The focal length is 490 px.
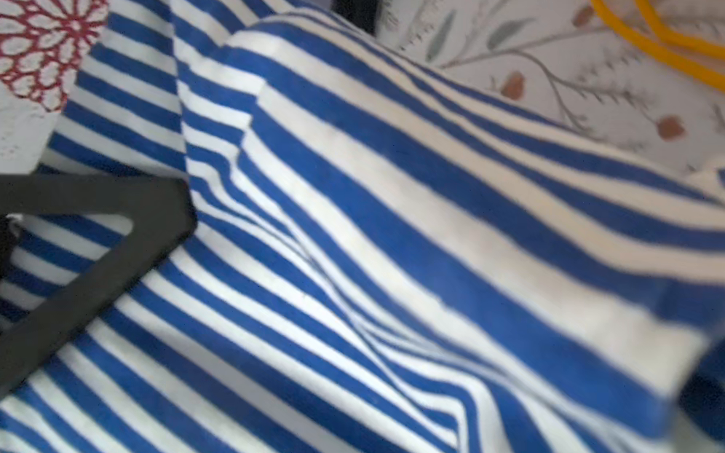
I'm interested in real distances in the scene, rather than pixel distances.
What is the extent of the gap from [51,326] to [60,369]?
0.01m

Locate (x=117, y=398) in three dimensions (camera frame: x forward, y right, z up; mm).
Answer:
(157, -64, -44)

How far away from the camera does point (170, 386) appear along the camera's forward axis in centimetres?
15.4

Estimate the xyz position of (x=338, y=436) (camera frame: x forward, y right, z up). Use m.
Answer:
(0.132, -0.004, -0.050)

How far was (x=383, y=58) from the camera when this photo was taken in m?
0.12

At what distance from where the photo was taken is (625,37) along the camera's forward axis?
0.503 ft

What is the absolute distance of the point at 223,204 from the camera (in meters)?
0.16

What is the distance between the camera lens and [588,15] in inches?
6.78

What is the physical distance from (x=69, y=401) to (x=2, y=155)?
1.713 ft

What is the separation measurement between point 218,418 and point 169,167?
0.231 feet

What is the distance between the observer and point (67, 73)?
23.52 inches

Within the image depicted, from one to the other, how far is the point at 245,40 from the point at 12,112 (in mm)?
549

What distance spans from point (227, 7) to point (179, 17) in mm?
15

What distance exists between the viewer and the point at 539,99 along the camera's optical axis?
19.0 cm

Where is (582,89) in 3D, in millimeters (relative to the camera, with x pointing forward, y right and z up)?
(169, 83, 49)

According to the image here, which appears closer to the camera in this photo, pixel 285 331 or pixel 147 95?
pixel 285 331

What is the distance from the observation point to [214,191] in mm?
157

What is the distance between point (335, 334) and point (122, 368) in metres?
0.06

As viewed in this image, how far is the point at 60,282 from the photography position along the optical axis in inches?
6.53
